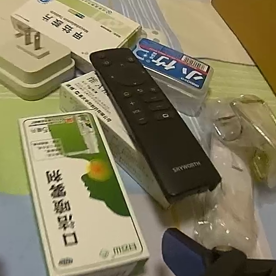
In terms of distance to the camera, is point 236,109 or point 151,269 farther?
point 236,109

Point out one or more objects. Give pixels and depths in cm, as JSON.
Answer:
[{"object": "black remote", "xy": [152, 122], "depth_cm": 21.3}, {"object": "blue-and-red packet", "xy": [177, 68], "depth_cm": 28.4}, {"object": "white plug adapter", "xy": [33, 68], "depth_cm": 24.9}, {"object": "green-and-white medicine box", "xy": [84, 194], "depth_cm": 17.6}]

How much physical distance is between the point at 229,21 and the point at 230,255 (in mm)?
421

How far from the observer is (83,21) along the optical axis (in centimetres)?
29.6

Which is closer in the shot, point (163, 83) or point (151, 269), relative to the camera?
point (151, 269)

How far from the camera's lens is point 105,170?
191mm

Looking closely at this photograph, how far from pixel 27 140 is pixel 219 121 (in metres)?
0.15

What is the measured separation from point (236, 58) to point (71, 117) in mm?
261

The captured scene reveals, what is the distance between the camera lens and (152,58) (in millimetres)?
286

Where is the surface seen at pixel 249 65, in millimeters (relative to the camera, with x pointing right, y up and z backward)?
(148, 94, -388)

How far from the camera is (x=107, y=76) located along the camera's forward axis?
9.58 inches

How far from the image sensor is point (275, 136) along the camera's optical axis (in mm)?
233

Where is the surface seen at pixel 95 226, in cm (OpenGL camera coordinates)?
(-2.2, -4.8, -16.5)

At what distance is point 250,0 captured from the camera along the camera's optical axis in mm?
381

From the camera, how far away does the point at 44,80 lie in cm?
25.8

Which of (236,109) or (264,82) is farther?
(264,82)

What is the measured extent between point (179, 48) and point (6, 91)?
8.16 inches

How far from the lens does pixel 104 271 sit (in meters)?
0.16
